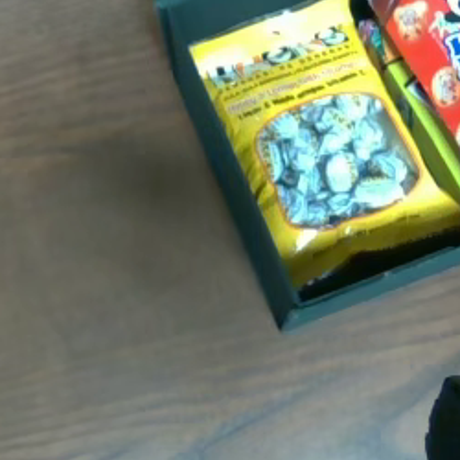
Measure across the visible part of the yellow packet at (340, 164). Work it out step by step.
Real span ≈ 15.7 cm
Edges: (274, 15), (378, 248)
Span in the image = √((378 - 274)² + (248 - 15)²) = 255 px
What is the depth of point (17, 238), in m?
0.386
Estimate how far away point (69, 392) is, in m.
0.351
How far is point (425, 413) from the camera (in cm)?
31.9
